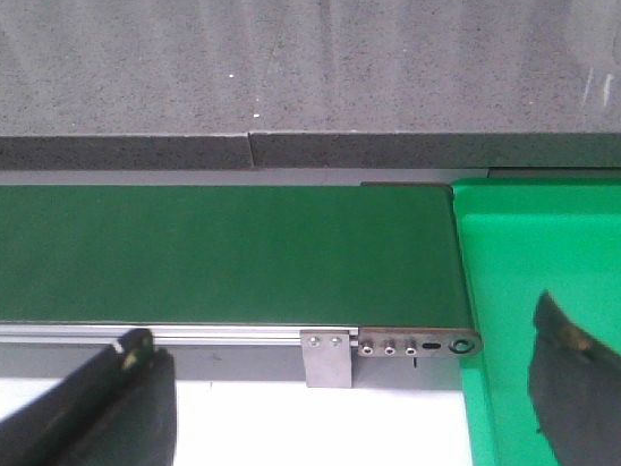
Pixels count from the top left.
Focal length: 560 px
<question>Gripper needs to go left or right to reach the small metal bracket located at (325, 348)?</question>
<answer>left</answer>
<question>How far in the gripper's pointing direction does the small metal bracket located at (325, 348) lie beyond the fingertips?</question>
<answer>around 23 cm</answer>
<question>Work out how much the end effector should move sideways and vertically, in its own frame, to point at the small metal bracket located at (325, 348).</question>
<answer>1 cm to the left, 15 cm down</answer>
